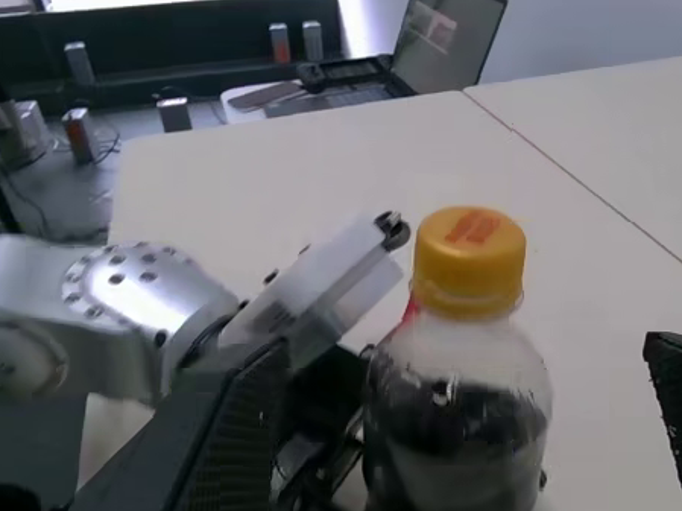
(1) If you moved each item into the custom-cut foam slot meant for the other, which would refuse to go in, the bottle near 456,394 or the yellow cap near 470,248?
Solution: The bottle
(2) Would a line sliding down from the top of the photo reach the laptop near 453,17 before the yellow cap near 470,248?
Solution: Yes
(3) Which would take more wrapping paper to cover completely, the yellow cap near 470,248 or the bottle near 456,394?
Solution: The bottle
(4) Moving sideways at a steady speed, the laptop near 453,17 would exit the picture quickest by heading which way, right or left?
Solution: Right
